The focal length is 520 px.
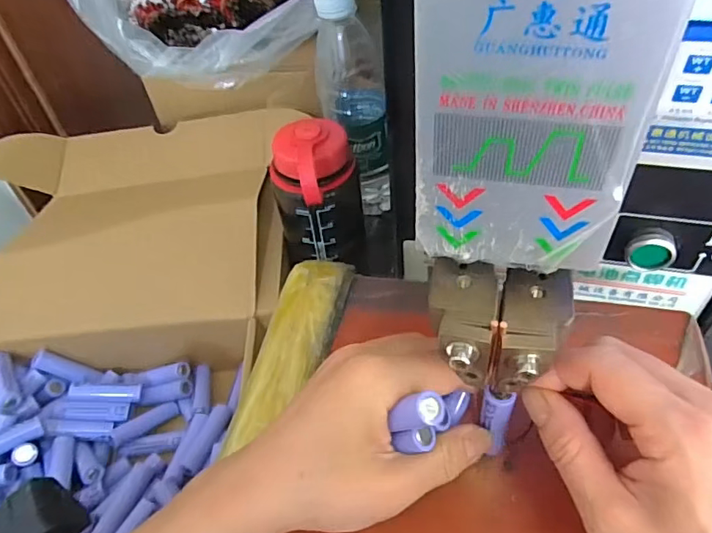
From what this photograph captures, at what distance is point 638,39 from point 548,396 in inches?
5.79

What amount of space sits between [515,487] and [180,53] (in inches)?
17.04

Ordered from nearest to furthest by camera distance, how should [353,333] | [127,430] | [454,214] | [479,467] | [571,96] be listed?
[571,96] → [454,214] → [479,467] → [353,333] → [127,430]

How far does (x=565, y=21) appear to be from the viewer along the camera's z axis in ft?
0.411

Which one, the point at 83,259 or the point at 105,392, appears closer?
the point at 105,392

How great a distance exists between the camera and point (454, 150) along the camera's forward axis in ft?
0.531

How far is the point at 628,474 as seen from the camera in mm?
199

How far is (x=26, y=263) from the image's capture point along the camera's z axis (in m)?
0.457

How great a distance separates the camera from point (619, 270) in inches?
13.82

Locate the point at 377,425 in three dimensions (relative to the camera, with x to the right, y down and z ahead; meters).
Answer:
(0.010, 0.066, 0.219)

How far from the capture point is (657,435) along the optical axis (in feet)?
0.587

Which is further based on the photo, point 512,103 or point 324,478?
point 324,478

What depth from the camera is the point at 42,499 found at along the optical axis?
9.85 inches

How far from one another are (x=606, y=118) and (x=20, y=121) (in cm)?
62.4

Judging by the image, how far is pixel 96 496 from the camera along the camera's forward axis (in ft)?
1.208

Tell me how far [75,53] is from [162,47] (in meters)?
0.237

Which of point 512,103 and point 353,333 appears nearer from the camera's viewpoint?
point 512,103

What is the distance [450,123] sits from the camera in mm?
155

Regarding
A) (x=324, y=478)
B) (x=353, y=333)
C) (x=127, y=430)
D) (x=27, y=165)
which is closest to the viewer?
(x=324, y=478)

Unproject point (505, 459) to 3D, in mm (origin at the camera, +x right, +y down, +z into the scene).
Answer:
(76, 96, 259)

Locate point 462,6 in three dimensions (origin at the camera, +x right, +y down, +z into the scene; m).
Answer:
(0.028, -0.067, 0.129)

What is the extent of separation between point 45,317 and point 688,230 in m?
0.503

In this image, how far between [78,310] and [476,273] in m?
0.415
